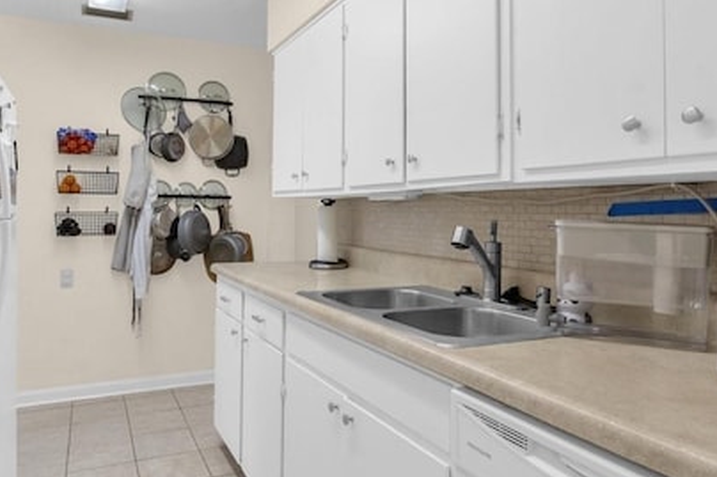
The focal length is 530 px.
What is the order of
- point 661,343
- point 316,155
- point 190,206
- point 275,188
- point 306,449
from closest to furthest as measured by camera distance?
point 661,343 → point 306,449 → point 316,155 → point 275,188 → point 190,206

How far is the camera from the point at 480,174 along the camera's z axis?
5.23 feet

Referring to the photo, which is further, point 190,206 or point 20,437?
point 190,206

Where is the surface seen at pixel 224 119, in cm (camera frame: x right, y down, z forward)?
(-101, -89, 386)

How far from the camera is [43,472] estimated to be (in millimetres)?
2547

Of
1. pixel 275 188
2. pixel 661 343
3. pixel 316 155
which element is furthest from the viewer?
pixel 275 188

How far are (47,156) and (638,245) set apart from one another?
3.41 m

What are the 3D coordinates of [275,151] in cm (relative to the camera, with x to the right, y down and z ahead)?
(-49, -52, 308)

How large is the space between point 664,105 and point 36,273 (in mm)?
3589

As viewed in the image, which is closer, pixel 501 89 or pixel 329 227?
pixel 501 89

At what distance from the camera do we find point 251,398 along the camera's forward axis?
2330 mm

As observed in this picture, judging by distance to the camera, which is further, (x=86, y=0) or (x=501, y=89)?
(x=86, y=0)

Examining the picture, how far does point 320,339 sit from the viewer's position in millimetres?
1725

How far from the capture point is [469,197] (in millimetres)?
2182

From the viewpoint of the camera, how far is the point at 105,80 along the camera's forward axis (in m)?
3.49

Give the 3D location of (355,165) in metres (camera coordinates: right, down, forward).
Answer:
(-0.02, -0.31, 2.25)

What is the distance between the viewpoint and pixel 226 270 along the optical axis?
8.84 feet

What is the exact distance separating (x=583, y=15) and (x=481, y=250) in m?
0.78

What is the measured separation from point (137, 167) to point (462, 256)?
7.78ft

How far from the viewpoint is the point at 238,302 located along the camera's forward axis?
8.21 ft

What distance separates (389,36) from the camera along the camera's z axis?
1.98 meters

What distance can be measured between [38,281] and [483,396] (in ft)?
10.8

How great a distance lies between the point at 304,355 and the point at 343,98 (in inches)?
44.7
